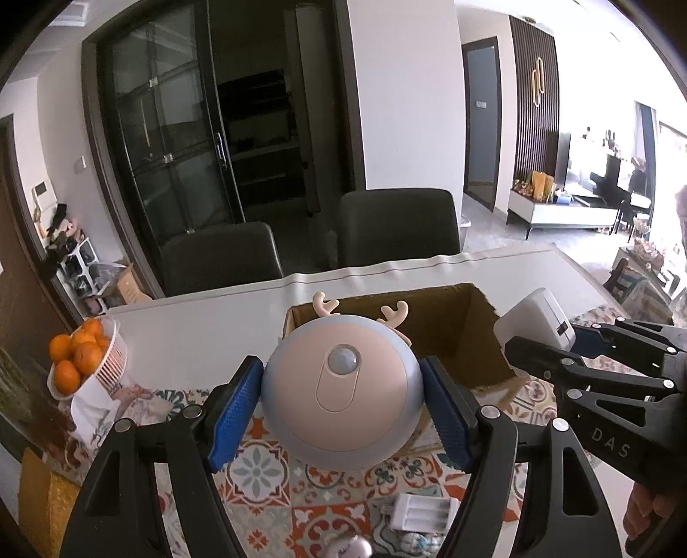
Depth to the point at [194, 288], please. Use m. 0.664
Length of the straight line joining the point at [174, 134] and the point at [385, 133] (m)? 1.170
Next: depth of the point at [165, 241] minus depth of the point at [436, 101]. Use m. 0.425
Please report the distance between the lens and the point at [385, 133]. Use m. 1.151
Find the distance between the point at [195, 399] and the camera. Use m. 0.374
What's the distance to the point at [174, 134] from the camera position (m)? 1.071
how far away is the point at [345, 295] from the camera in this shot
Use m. 0.552
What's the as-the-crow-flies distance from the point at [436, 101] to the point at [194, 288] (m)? 1.399
